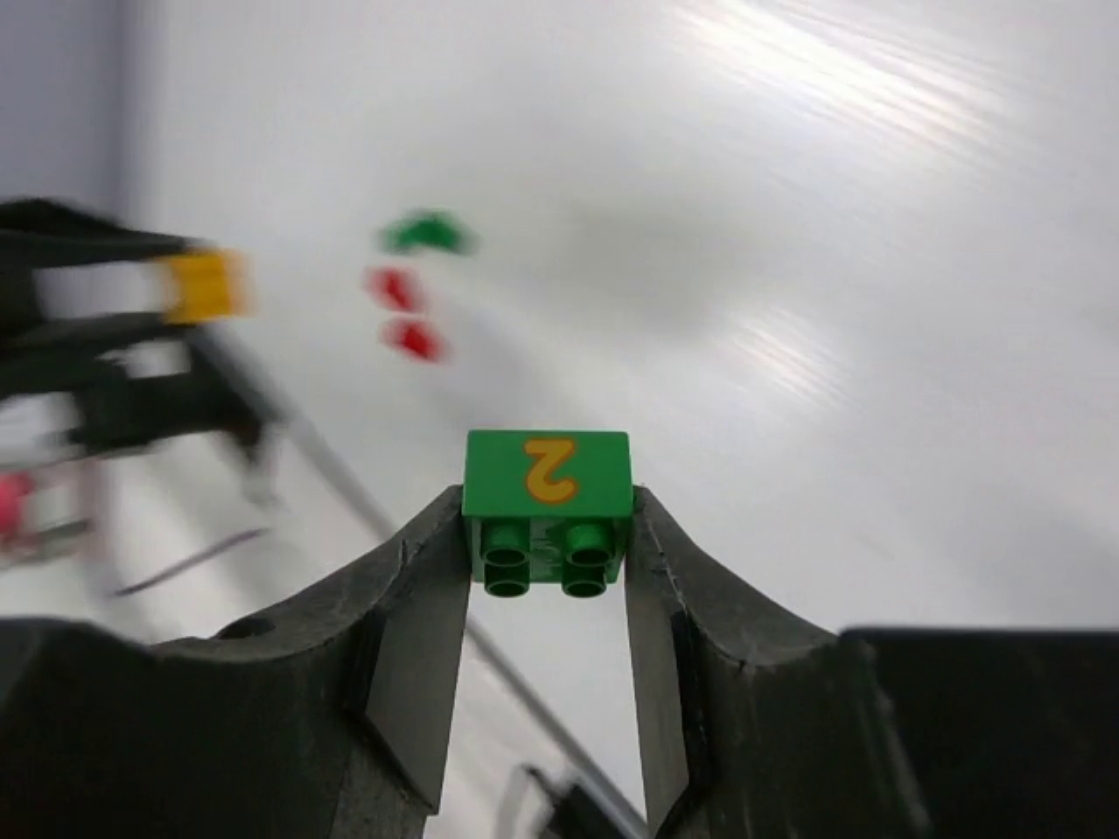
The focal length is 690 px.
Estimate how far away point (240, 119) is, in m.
0.59
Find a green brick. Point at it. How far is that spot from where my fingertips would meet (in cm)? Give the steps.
Where the fingertips would meet: at (549, 501), depth ≈ 14.9 cm
Green brick: at (546, 514), depth ≈ 12.6 cm
Forward = object depth - fingertip depth = 12.6 - 14.9 = -2.3 cm
Right of the fingertips ≈ 0.0 cm
Down from the fingertips ≈ 0.0 cm
Total distance = sqrt(forward^2 + right^2 + down^2) = sqrt((-2.3)^2 + 0.0^2 + 0.0^2) = 2.3 cm
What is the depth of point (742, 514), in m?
0.34
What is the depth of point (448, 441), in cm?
48.6
